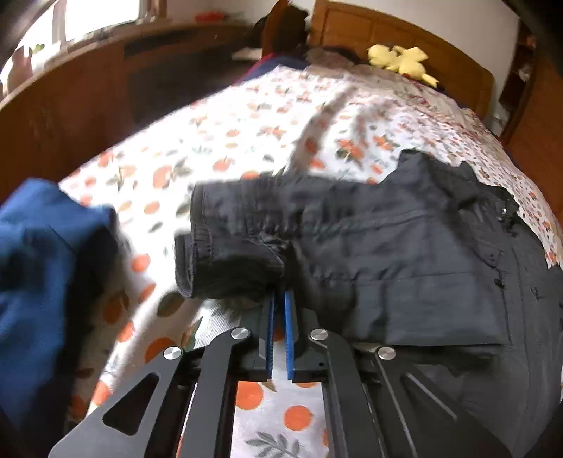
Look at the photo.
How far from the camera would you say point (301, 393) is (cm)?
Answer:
12.0 cm.
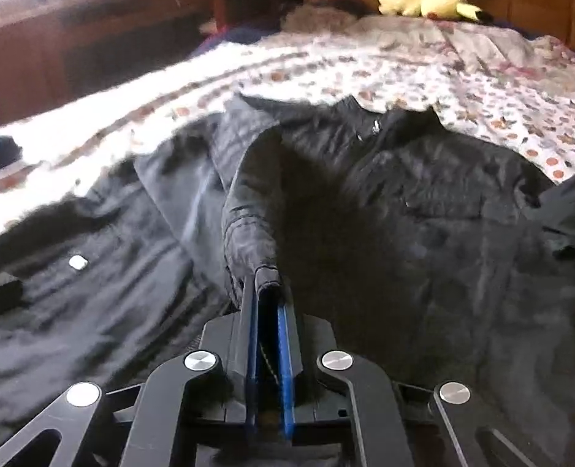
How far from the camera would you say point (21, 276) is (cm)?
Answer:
29.0 cm.
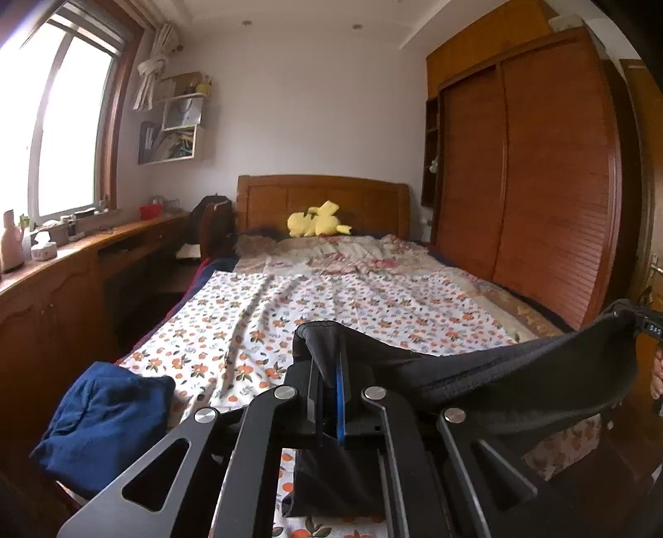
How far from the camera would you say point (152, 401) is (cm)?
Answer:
36.8 cm.
